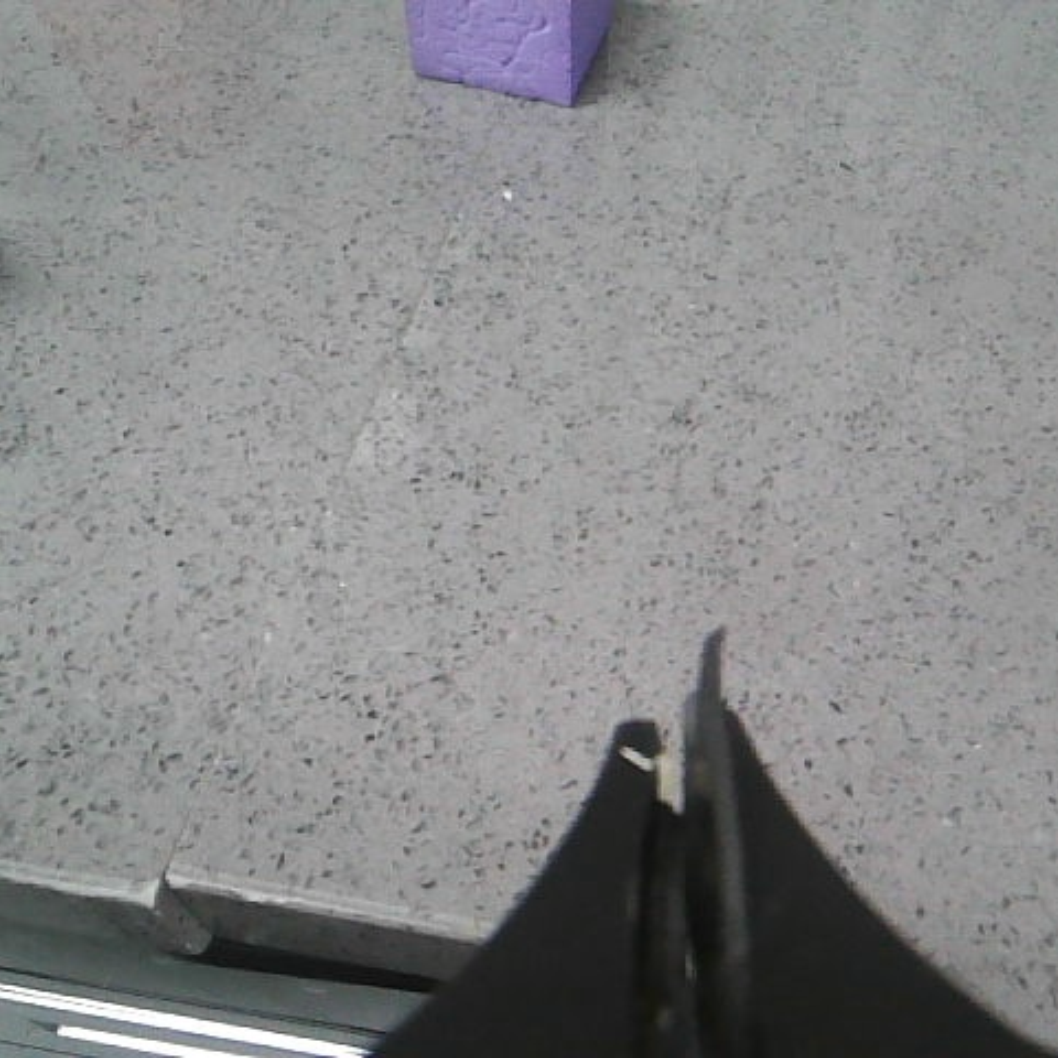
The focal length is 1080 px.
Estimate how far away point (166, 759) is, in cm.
23.6
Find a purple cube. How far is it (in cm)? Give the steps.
Location: (532, 49)
Edge pixels: (413, 52), (594, 52)
Size in the image = 594 - 413 = 181 px
Actual size: about 6.4 cm
Distance = focal length * actual size / size in the image = 1080 * 6.4 / 181 = 38.2 cm
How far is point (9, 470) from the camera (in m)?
0.28
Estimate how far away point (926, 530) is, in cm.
28.8
